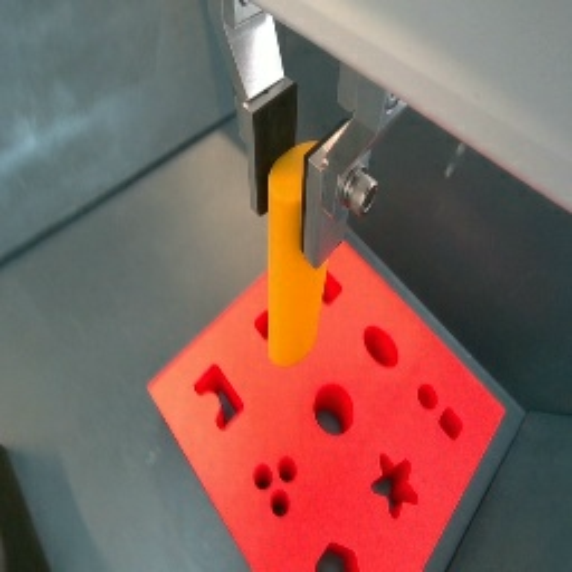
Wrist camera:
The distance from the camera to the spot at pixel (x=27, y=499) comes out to 311 mm.
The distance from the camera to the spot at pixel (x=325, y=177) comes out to 119 mm.
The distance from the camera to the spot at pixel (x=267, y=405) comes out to 306 mm.
